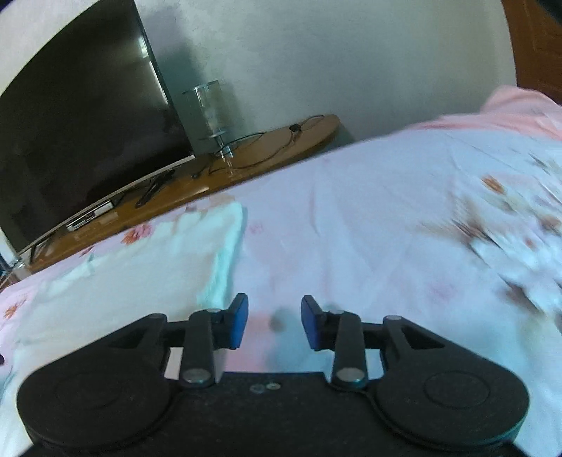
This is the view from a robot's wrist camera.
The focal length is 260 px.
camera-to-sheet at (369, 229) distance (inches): 8.9
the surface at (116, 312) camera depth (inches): 9.2
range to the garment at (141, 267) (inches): 11.4
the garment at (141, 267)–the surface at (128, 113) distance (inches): 25.6
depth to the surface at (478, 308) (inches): 5.0
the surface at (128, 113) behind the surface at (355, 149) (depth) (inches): 11.6
